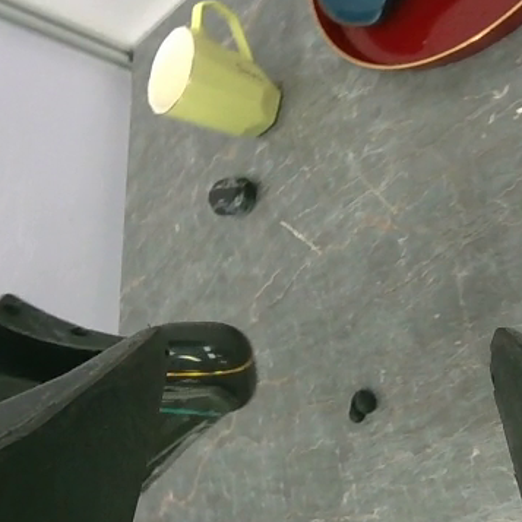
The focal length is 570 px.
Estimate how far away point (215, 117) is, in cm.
54.5
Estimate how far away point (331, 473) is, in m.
0.468
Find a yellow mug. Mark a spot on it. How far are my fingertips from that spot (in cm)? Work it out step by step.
Where the fingertips would meet: at (327, 342), depth: about 14.9 cm
Yellow mug: at (206, 85), depth: about 51.4 cm
Ahead = object depth - fingertip depth = 51.4 - 14.9 = 36.5 cm
Right of the fingertips: about -11.4 cm
Down from the fingertips: about -18.1 cm
Distance = sqrt(ahead^2 + right^2 + down^2) = sqrt(36.5^2 + (-11.4)^2 + (-18.1)^2) = 42.3 cm
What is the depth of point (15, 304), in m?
0.275
